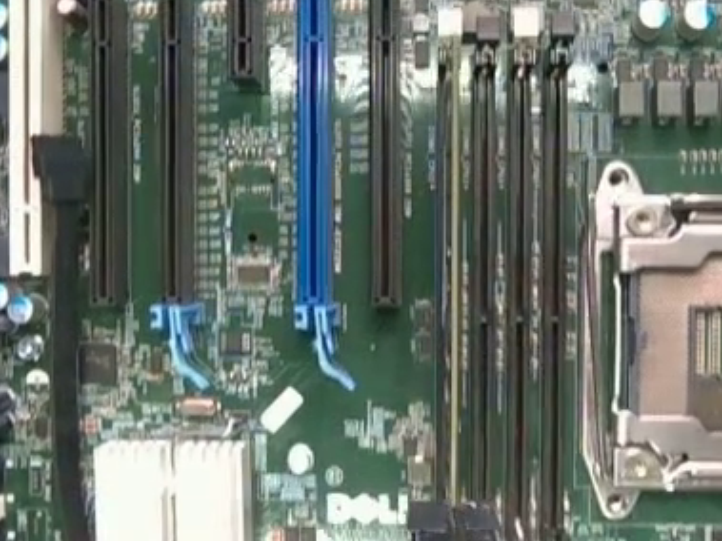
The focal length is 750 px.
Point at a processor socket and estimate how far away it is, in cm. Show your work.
Location: (717, 294)
Endpoints: (718, 195), (718, 490)
Apparent size = 490 − 195 = 295 px
Real size ≈ 8.4 cm
Distance = focal length × real size ÷ apparent size = 750 × 8.4 ÷ 295 = 21.4 cm
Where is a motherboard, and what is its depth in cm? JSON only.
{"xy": [479, 138], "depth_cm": 21.9}
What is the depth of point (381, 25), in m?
0.21
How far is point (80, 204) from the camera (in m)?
0.22
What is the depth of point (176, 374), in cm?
22.7
